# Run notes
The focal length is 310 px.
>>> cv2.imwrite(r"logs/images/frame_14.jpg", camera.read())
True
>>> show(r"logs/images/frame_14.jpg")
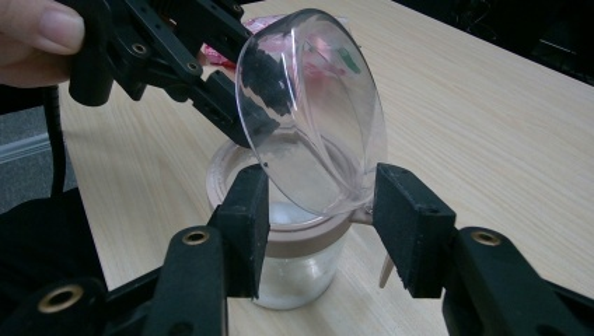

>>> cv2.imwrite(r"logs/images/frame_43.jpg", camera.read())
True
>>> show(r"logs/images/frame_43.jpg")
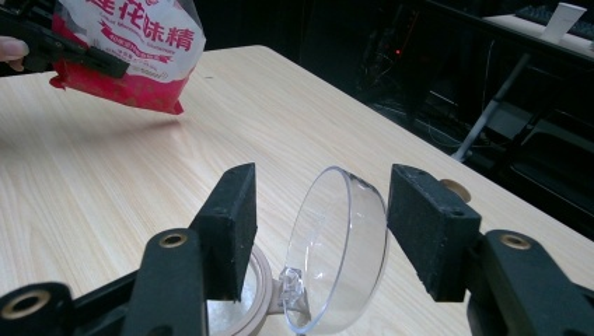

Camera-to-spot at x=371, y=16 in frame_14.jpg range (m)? 0.549
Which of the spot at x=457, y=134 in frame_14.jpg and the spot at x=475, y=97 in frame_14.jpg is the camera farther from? spot at x=475, y=97 in frame_14.jpg
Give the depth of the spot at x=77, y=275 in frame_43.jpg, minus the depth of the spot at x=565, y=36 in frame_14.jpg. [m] -1.391
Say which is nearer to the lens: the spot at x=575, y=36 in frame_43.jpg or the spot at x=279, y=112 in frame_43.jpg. spot at x=279, y=112 in frame_43.jpg
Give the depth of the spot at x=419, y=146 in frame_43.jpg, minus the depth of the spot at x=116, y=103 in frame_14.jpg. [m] 0.189
